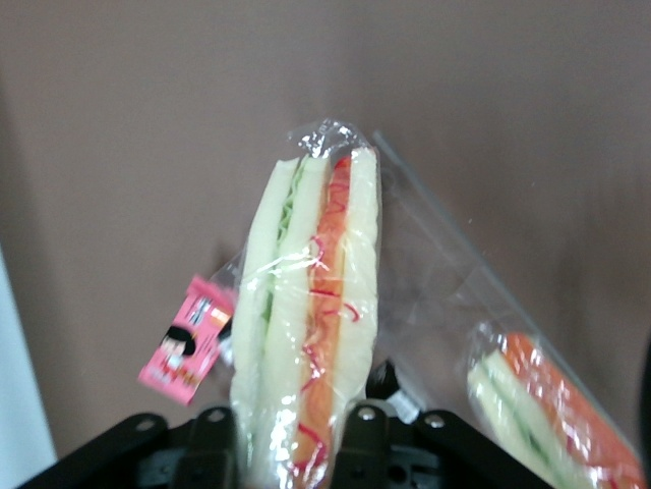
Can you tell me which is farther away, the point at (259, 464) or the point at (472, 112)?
point at (472, 112)
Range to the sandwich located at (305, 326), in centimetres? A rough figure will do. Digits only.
12
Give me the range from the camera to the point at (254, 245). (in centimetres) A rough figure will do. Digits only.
15
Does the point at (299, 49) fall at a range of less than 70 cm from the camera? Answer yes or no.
yes
